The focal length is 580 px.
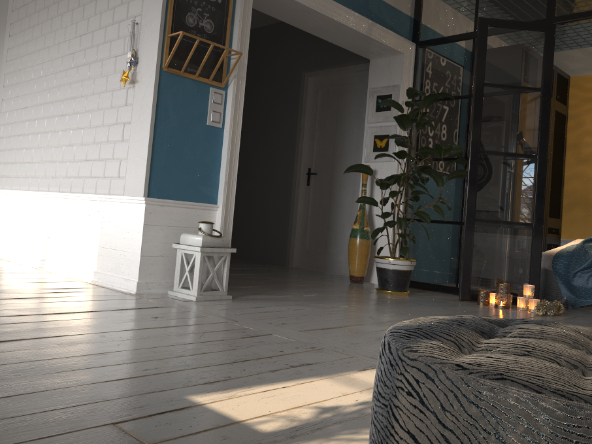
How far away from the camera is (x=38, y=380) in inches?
67.1

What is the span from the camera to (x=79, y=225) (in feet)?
13.7

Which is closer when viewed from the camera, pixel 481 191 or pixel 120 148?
pixel 120 148

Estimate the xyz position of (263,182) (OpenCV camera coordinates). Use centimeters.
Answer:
(-41, -49, 714)

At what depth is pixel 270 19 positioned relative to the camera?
705cm

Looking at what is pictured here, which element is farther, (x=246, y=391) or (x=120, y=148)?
(x=120, y=148)

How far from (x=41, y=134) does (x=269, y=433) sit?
13.2ft

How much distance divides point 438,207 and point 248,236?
3074 millimetres

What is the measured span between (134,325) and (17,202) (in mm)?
2984

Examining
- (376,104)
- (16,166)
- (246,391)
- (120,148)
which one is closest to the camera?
(246,391)

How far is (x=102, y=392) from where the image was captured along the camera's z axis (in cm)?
164

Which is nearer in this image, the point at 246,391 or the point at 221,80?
the point at 246,391

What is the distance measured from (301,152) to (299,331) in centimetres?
418

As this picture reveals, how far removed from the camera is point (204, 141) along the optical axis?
3.89 meters

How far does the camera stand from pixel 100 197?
13.0 ft

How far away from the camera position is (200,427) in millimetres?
1439

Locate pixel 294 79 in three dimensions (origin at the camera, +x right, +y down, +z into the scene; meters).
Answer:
(-0.02, -1.71, 6.86)

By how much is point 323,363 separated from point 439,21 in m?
4.24

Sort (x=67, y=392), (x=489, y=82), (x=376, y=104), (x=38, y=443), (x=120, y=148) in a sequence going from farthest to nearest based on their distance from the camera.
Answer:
(x=376, y=104) > (x=489, y=82) > (x=120, y=148) > (x=67, y=392) > (x=38, y=443)

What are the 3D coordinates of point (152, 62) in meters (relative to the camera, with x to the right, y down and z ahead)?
(-0.90, -1.00, 3.61)

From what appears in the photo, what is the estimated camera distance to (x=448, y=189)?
525 centimetres

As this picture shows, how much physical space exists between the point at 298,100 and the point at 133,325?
4673 mm

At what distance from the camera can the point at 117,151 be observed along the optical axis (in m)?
3.84
